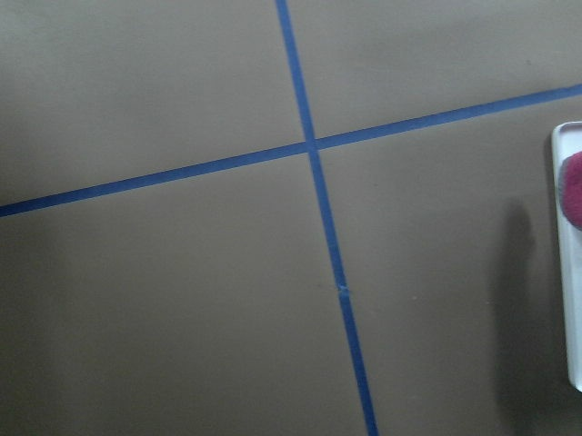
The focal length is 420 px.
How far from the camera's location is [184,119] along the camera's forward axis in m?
0.390

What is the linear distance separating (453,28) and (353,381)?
0.334 meters

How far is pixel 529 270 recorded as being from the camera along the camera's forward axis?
0.383m

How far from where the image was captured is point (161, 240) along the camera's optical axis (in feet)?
1.293

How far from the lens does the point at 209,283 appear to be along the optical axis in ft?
1.293

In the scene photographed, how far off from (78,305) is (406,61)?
37.8 centimetres

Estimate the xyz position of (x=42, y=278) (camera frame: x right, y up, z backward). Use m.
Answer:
(-0.235, -0.055, -0.398)

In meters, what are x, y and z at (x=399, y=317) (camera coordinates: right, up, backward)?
(0.099, -0.089, -0.389)

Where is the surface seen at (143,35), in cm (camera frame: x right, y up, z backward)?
(-13.6, 17.0, -38.9)

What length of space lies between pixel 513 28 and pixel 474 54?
0.041 metres

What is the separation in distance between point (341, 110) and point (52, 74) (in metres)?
0.271

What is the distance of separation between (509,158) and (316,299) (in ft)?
0.708

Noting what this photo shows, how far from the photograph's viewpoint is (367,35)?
1.253 feet

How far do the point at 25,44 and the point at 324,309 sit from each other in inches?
14.67

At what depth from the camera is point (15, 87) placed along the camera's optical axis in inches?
15.51

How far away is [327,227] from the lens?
0.389 meters

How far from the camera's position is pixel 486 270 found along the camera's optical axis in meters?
0.384

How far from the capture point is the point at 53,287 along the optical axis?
398 millimetres
